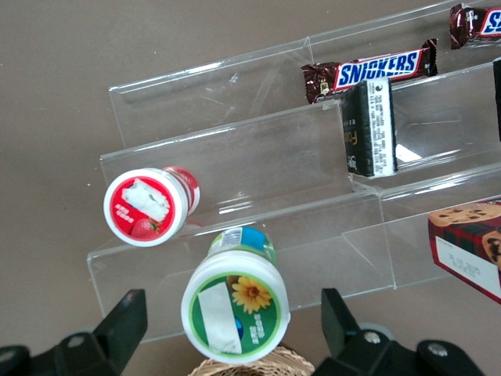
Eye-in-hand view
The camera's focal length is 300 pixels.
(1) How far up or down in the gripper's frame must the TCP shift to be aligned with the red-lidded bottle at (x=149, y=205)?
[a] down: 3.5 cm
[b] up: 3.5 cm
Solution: [b] up: 3.5 cm
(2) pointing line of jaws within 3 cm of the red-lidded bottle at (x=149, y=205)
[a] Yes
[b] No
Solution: [b] No
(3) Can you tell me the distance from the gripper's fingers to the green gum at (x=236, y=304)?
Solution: 0.8 cm.
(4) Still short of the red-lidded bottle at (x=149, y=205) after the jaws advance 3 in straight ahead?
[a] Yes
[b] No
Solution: [b] No
